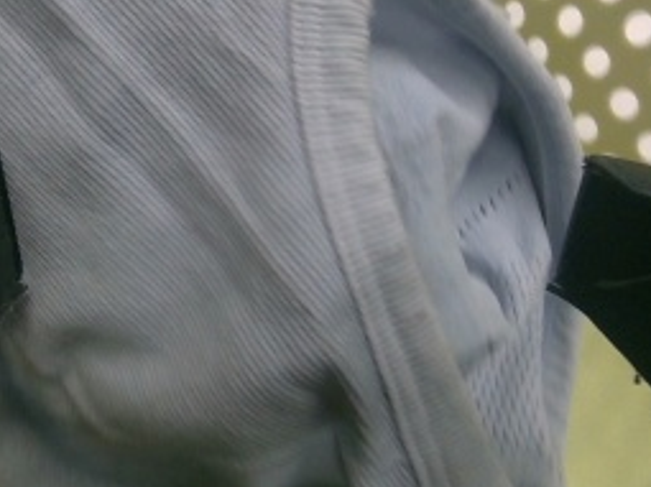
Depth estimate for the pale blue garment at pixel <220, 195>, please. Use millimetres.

approx. 97 mm

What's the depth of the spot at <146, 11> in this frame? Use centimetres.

approx. 9.3 cm

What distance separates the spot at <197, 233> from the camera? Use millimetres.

approx. 101 mm

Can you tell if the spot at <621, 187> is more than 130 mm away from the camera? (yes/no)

no

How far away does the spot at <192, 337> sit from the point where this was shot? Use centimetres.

approx. 10.6 cm

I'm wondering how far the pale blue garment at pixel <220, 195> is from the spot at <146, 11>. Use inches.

approx. 1.4 in

